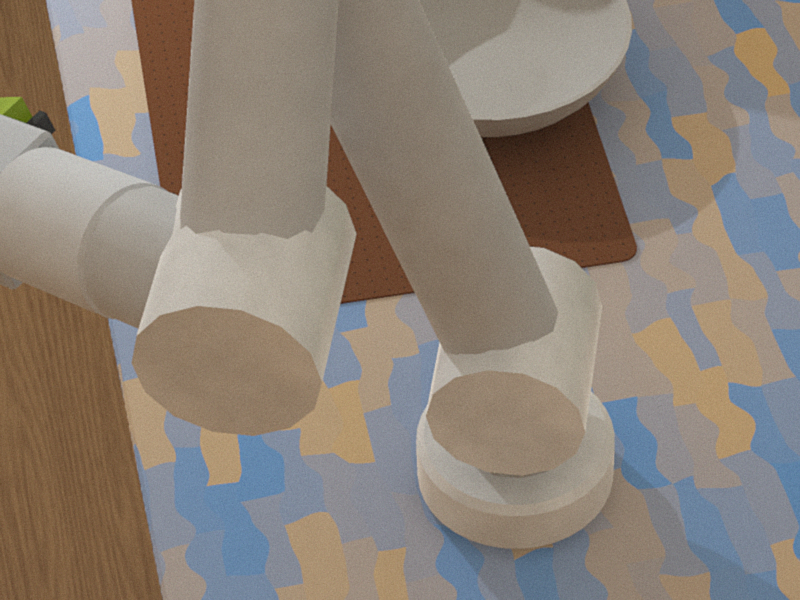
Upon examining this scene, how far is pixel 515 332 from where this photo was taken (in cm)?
120.9

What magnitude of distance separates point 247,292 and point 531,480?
326mm

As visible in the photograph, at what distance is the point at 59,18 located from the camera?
159.7 cm

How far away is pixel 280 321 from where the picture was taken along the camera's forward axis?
0.993 metres

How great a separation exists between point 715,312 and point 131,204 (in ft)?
1.469

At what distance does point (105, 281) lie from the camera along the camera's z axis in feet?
3.483

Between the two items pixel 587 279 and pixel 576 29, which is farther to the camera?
pixel 576 29

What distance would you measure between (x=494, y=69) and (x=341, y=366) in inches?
10.03

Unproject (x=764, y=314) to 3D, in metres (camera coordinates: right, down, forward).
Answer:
(0.204, 0.008, 1.401)

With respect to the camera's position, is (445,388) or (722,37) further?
(722,37)

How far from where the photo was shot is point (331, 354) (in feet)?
4.563

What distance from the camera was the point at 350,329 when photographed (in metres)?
1.403

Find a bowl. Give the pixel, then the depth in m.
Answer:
(529, 56), 1.549 m

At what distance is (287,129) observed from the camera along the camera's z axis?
3.352 ft

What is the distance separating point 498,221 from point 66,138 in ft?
5.464

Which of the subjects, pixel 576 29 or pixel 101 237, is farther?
pixel 576 29

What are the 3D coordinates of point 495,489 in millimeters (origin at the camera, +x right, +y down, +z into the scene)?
(49, 97, 1276)

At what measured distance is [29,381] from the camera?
8.310 ft
